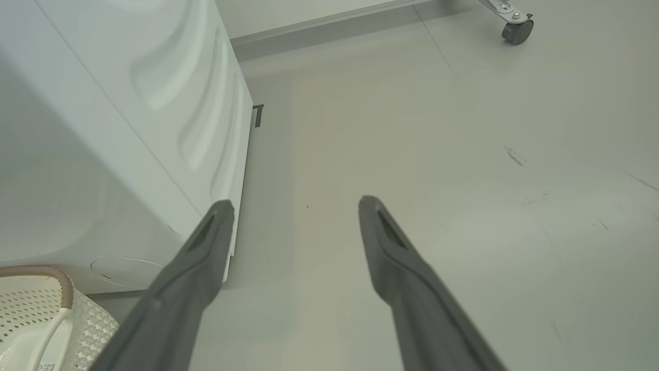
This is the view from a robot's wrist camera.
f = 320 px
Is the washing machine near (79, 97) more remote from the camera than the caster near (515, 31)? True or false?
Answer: false
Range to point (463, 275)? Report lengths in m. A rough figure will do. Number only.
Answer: 0.43
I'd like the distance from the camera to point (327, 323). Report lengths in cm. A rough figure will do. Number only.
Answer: 41
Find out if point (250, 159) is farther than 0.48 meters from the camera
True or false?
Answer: true
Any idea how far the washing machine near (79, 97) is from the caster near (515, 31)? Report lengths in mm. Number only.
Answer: 781
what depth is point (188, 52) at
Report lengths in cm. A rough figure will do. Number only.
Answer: 40
